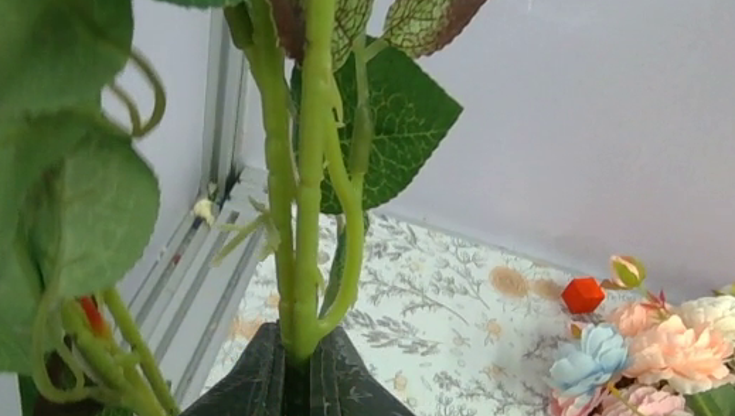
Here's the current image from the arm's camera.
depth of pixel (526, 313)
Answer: 58.7 cm
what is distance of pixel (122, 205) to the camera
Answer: 10.5 cm
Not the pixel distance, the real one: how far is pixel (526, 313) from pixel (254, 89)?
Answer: 34.1 cm
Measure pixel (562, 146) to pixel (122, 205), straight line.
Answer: 52.2 cm
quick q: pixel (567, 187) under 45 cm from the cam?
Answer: No
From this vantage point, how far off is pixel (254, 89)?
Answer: 60.4 cm
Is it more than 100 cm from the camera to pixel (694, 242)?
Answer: No
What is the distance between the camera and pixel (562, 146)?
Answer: 57.6 cm
